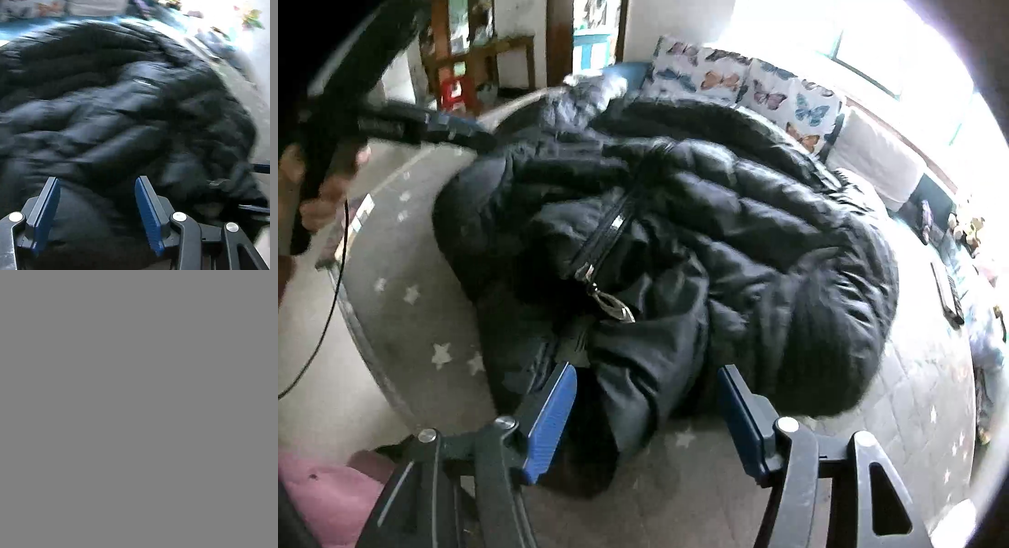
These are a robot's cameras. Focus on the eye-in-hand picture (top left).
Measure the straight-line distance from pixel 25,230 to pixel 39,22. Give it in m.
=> 1.648 metres.
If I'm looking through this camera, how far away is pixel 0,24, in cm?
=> 104.4 centimetres.
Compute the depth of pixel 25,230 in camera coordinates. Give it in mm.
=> 59 millimetres.
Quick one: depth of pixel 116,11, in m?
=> 1.518 metres.
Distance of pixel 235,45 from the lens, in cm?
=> 134.1 centimetres.
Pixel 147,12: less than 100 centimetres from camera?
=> No.
